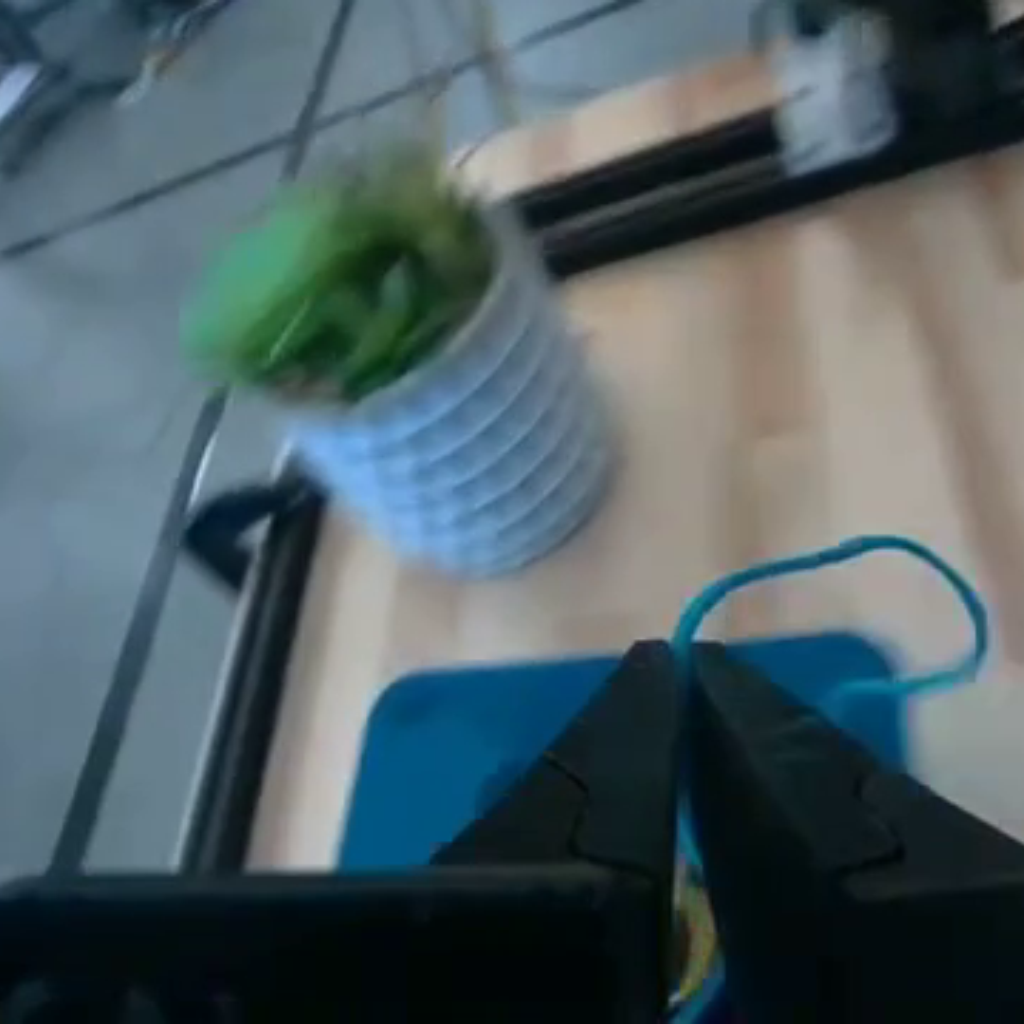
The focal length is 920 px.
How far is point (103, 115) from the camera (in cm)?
349.6
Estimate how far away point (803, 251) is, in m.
0.47
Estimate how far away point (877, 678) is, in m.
0.28
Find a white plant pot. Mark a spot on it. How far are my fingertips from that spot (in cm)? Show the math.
Where the fingertips would meet: pixel (682, 682), depth ≈ 11.0 cm
White plant pot: pixel (465, 456), depth ≈ 36.6 cm
Ahead = object depth − fingertip depth = 36.6 − 11.0 = 25.6 cm
Right of the fingertips ≈ -6.2 cm
Down from the fingertips ≈ -4.5 cm
Distance = √(ahead² + right² + down²) = √(25.6² + (-6.2)² + (-4.5)²) = 26.7 cm
